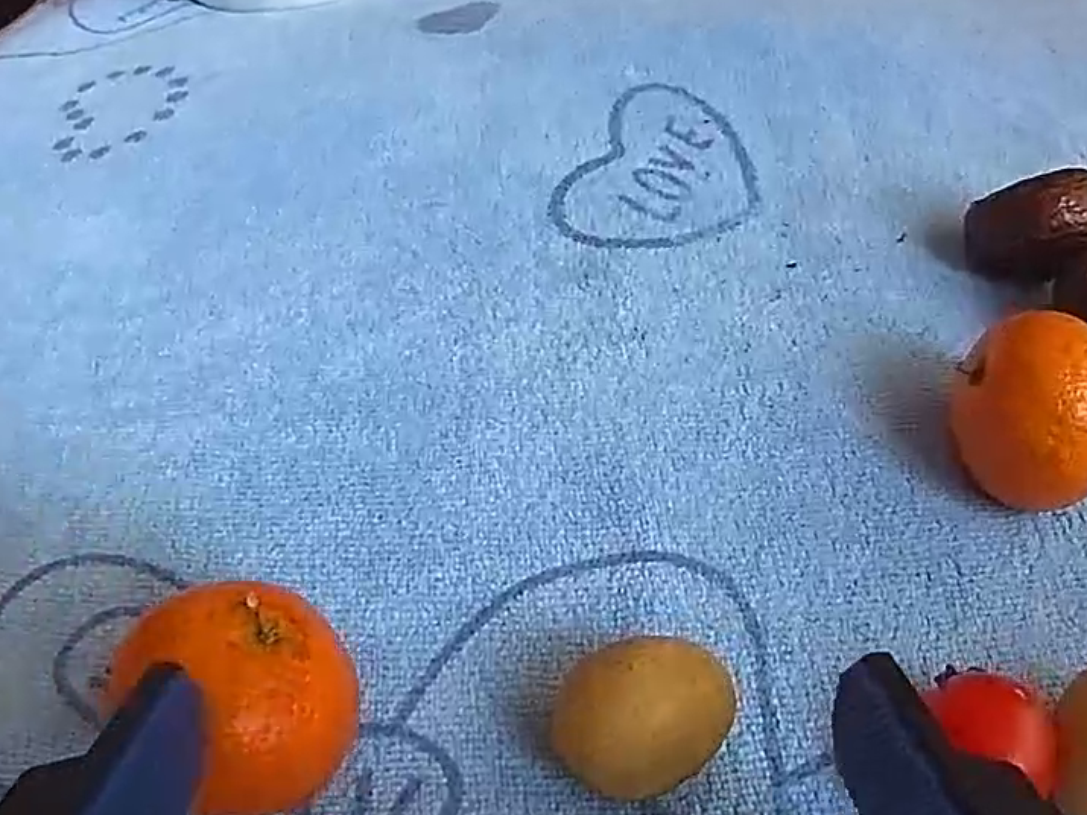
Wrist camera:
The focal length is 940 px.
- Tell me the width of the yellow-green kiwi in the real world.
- ~28 millimetres
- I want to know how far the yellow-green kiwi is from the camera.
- ~129 millimetres
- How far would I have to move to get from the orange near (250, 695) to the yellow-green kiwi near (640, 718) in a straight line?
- ~56 millimetres
